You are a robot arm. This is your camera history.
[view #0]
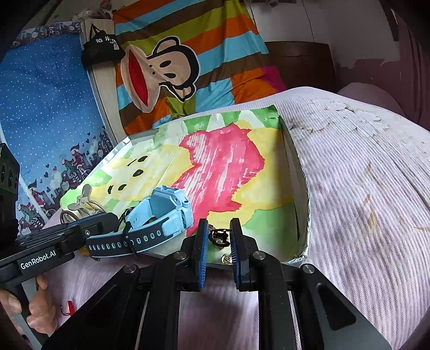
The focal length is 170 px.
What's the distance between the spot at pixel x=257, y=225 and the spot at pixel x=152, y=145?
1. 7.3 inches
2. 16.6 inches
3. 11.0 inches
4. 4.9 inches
3. 11.0 inches
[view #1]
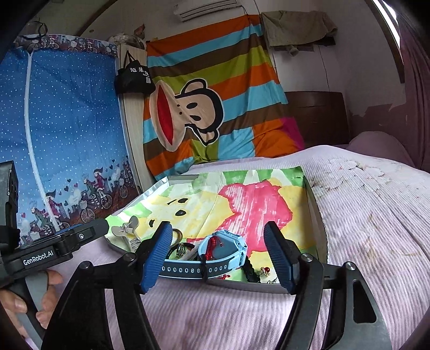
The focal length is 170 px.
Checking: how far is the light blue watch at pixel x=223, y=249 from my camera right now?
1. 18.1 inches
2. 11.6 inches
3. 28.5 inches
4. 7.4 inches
4. 7.4 inches
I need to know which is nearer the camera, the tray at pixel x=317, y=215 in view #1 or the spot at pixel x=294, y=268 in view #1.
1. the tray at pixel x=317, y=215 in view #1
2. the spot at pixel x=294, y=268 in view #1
2. the spot at pixel x=294, y=268 in view #1
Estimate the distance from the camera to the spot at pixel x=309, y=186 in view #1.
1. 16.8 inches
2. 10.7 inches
2. 10.7 inches
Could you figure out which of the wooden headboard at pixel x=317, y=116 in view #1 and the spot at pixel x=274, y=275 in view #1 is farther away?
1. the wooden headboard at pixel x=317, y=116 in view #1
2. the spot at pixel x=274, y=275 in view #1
1. the wooden headboard at pixel x=317, y=116 in view #1
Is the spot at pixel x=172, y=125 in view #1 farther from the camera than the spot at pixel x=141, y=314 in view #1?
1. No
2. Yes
2. Yes
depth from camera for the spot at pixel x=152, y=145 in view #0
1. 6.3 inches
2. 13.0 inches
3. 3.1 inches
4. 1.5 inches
2. 13.0 inches
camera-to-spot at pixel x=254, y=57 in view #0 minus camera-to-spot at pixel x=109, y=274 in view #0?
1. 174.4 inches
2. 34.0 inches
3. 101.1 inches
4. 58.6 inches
2. 34.0 inches
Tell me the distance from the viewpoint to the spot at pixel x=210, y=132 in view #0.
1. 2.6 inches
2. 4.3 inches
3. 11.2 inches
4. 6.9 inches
3. 11.2 inches
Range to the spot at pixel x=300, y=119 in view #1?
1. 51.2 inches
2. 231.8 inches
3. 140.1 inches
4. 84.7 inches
1. 51.2 inches
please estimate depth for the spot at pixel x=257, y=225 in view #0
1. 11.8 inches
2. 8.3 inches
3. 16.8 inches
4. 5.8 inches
4. 5.8 inches
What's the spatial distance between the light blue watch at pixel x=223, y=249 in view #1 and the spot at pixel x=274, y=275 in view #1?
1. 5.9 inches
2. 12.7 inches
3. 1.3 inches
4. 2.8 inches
4. 2.8 inches
